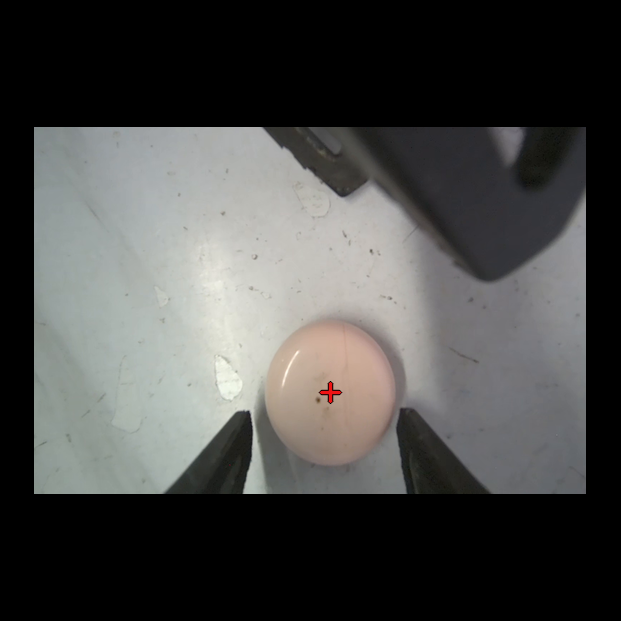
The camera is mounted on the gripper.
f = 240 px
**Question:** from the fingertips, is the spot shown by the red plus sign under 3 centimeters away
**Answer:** Yep

